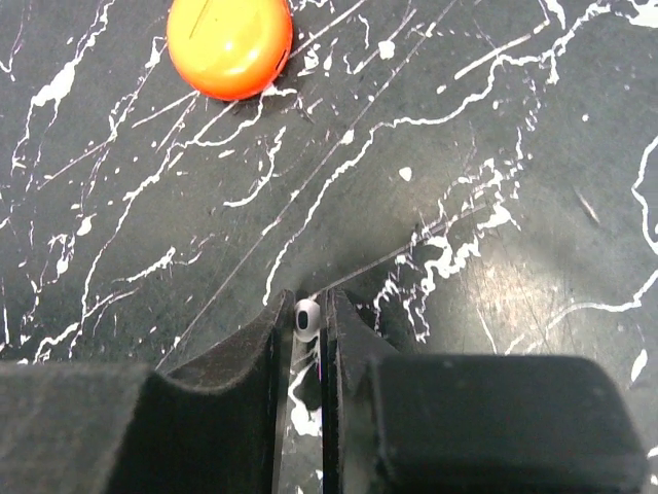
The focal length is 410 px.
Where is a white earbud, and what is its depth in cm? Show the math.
Position in the image: (306, 311)
Opposite edges: (307, 298), (307, 342)
Span in pixels = 342 - 298 = 44 px
Real span ≈ 1.7 cm
Depth = focal length · real span / span in pixels = 410 · 1.7 / 44 = 15.8 cm
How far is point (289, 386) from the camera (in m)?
0.16
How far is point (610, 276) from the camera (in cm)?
13.6
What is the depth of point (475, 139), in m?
0.15
